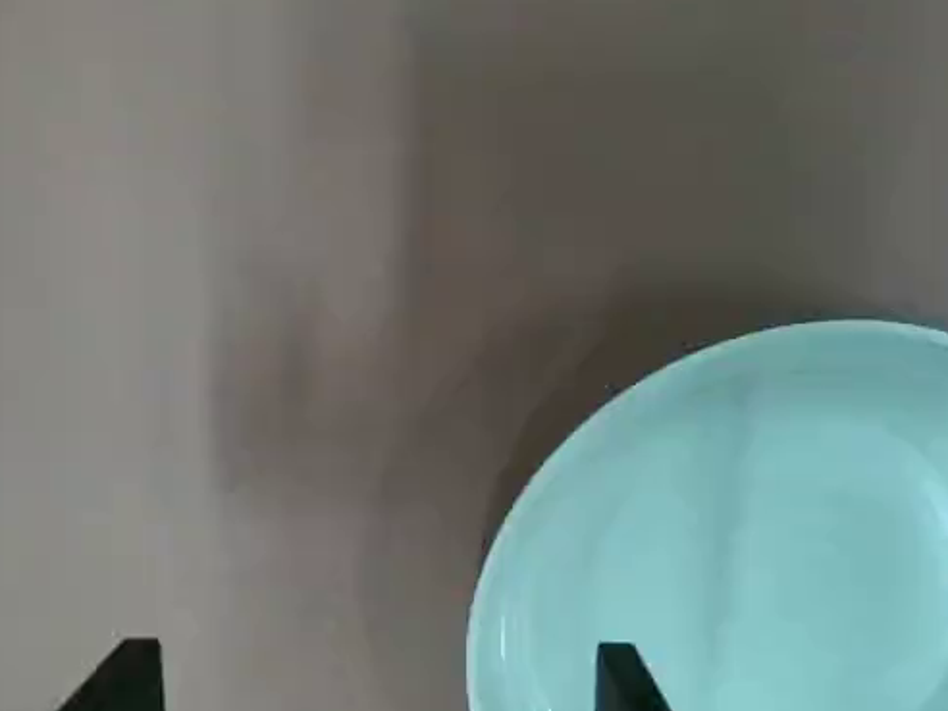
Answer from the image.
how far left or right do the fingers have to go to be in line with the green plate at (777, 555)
Looks like 118 millimetres right.
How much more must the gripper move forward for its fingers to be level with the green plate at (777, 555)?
Approximately 80 millimetres.
